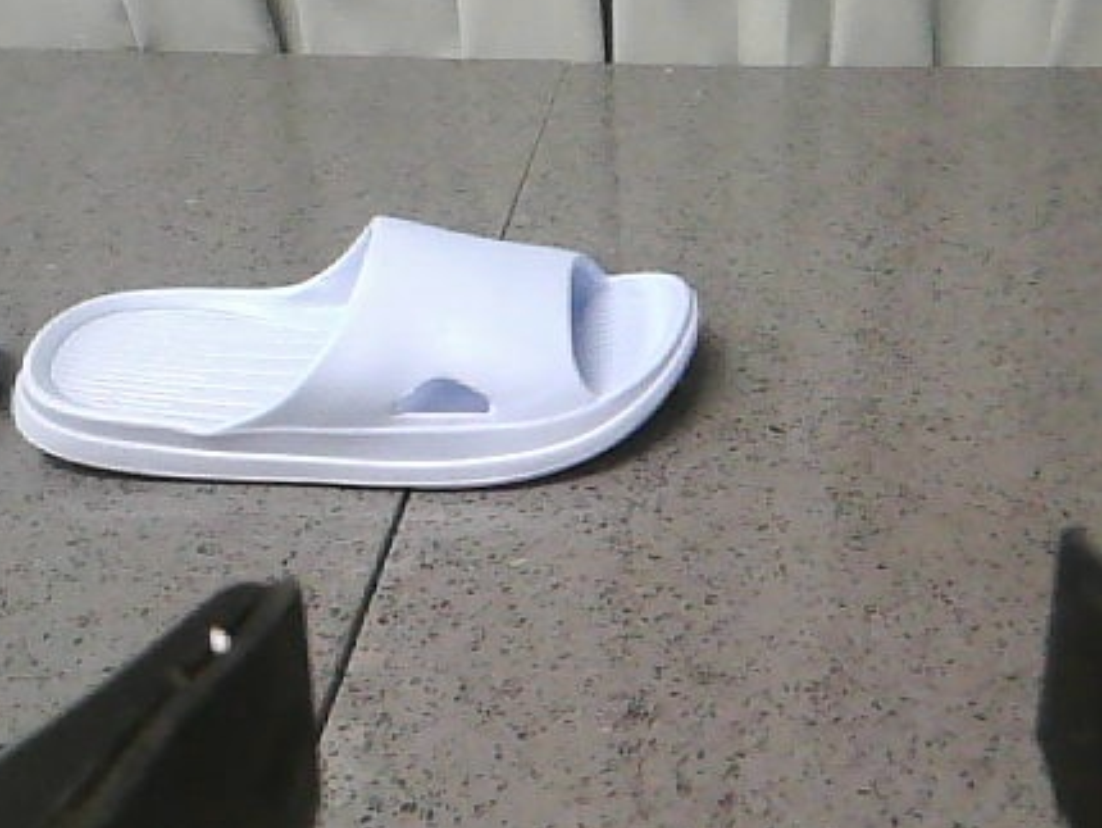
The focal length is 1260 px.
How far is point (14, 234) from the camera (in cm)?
58.0
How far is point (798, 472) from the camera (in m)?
0.43
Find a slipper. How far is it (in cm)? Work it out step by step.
Location: (447, 360)
Edge pixels: (36, 338), (684, 364)
Size in pixels = √((684 - 36)² + (364 - 338)²) = 649 px
Actual size ≈ 22.8 cm
Depth = focal length · actual size / size in pixels = 1260 · 22.8 / 649 = 44.3 cm
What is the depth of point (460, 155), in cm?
65.0
